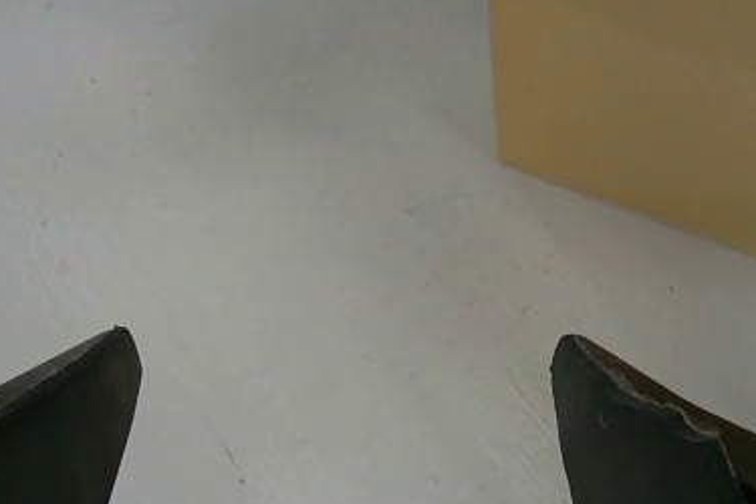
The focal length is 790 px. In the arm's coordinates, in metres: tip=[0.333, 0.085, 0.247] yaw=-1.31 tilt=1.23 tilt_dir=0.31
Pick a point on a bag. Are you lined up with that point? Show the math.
Bag: pixel (736, 91)
Where the gripper would land, going straight down: (435, 466)
Offset right in the image ≈ 0.110 m
Offset up in the image ≈ 0.104 m
Image right, in the arm's axes = (cos(yaw), sin(yaw)) = (cos(-1.31), sin(-1.31)) = (0.258, -0.966)
Image up, in the arm's axes = (-sin(yaw), cos(yaw)) = (0.966, 0.258)
Move = offset right · image right + offset up · image up = 0.110 · (0.258, -0.966) + 0.104 · (0.966, 0.258) = (0.129, -0.079) m
Target = tip + move = (0.333, 0.085) + (0.129, -0.079) = (0.462, 0.006) m
Length of the move = √(0.129² + (-0.079)²) = 0.151 m
Lined up (within 0.02 m)? 0.151 ≥ 0.02, so no
